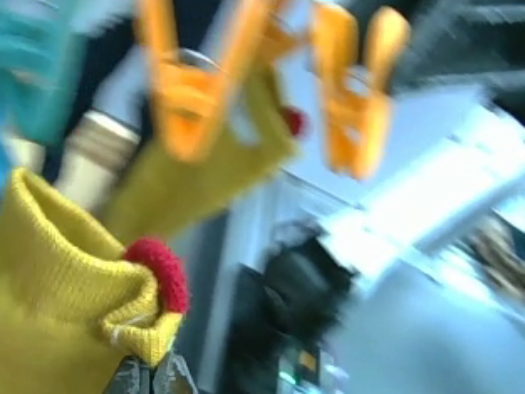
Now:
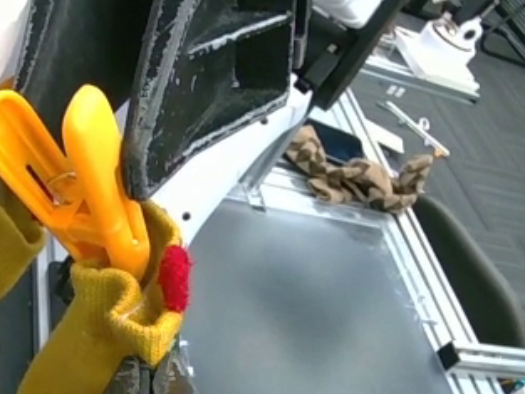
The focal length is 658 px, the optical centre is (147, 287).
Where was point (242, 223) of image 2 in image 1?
[412, 287]
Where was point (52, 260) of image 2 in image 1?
[237, 263]
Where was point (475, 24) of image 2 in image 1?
out of view
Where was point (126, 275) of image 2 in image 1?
moved
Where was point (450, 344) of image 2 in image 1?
out of view
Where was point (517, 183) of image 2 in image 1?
out of view
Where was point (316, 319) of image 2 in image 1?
out of view
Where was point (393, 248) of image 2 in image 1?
out of view
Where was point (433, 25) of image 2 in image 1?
out of view
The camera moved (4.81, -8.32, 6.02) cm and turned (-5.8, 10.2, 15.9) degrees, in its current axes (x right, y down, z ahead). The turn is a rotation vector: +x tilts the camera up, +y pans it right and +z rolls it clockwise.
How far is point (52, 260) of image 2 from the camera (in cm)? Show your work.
In image 1: (237, 263)
Lens distortion: small
With the camera's turn undone = (237, 263) rotated by (5.8, -10.2, -15.9) degrees = (102, 189)
Shift in y = 189 − 260 = -71 px
Pixels from centre = 189 − 287 = -98 px
Depth = (focal length × move down − pixels from centre × move ahead) / shift = (658 × (-8.32) − (-98) × 6.02) / (-71) = (-5474.56 − (-589.96)) / (-71) = -4884.6 / (-71) = 68.8 cm
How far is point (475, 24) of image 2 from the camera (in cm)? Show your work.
In image 1: out of view, so can't triangulate
Depth ≈ 129.9 cm
